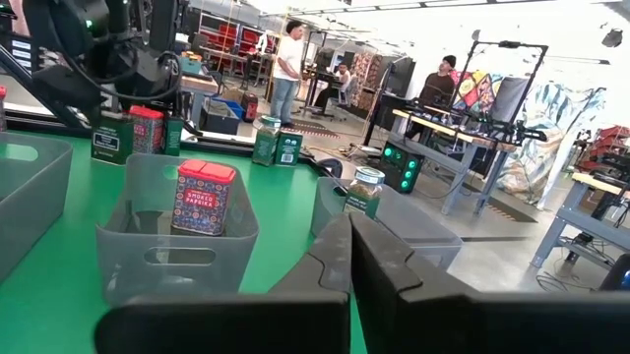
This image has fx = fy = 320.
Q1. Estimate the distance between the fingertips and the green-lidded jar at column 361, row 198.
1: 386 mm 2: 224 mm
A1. 1

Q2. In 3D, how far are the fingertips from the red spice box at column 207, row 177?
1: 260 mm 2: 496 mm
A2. 1

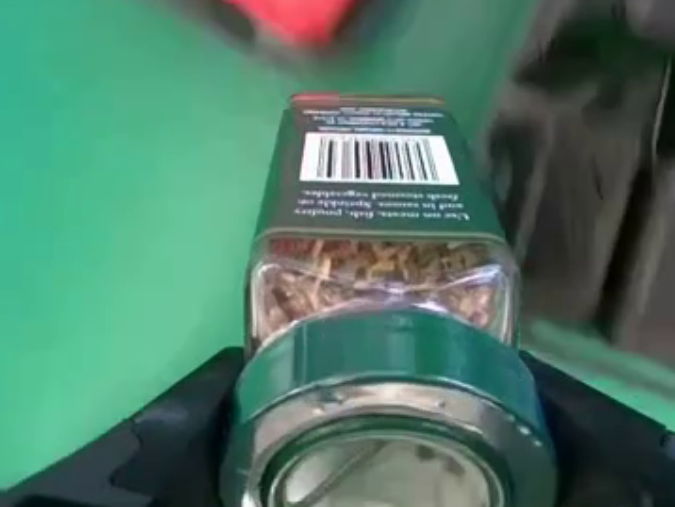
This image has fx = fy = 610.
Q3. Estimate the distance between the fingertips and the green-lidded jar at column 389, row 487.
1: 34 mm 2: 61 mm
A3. 1

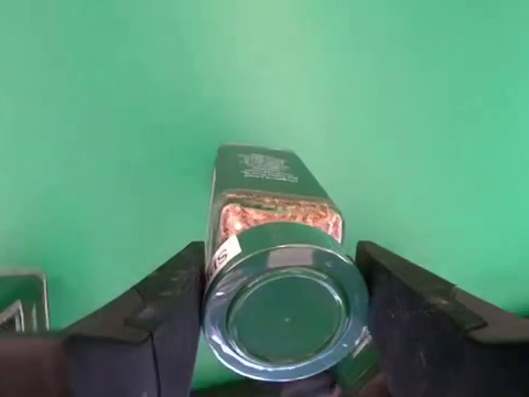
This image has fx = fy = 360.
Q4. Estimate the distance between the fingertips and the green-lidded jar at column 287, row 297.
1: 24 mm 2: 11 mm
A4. 1

